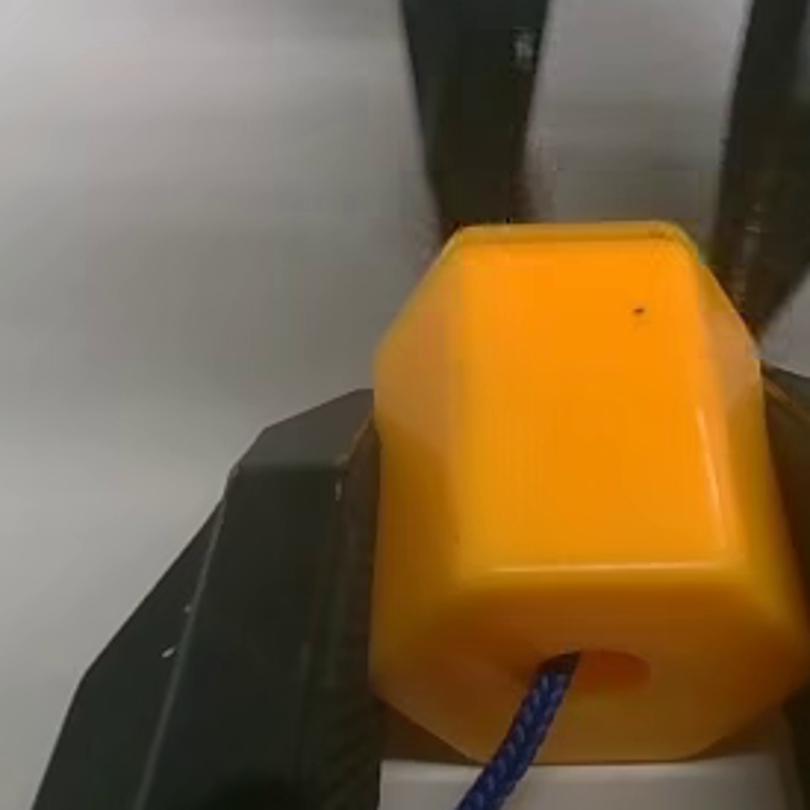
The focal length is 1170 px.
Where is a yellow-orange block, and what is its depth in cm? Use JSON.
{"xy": [575, 496], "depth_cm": 7.5}
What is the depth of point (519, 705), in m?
0.079
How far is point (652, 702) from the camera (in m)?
0.080
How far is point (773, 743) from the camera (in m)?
0.090
